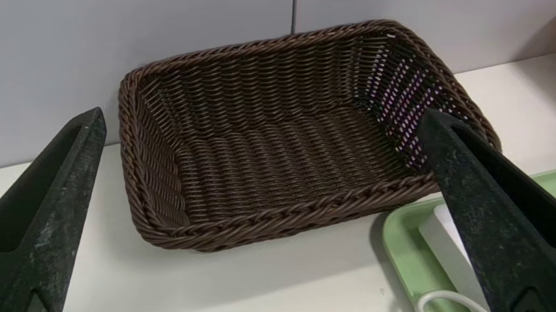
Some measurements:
(1) What's the camera's distance to the dark basket at column 280, row 141? Answer in cm. No need to be exact. Format: JSON
Solution: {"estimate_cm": 47}
(2) Of the two, the spot at column 156, row 1 and the spot at column 14, row 299, which is closest to the camera? Format: JSON
Solution: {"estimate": "spot at column 14, row 299"}
(3) I want the one farther from the camera, the spot at column 187, row 285 or the spot at column 547, row 82. Format: JSON
Solution: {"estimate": "spot at column 547, row 82"}
(4) What depth does the camera see the spot at column 374, row 2 at? Answer in cm. No need to be exact. Format: JSON
Solution: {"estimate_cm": 43}
(5) What is the Euclidean distance between the dark basket at column 280, row 141 and the spot at column 156, row 1? Answer in cm. No need to be exact. Format: JSON
Solution: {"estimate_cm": 20}
(6) How far is the spot at column 374, row 2 located from the spot at column 128, row 8? Answer in cm. No need to be exact. Format: JSON
Solution: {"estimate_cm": 24}
(7) camera to the spot at column 128, row 8 distance pls
Answer in cm. No need to be exact. Format: JSON
Solution: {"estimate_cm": 35}
(8) In this picture, how far from the camera is the spot at column 256, row 240? Answer in cm. No need to be exact. Format: JSON
Solution: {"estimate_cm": 39}
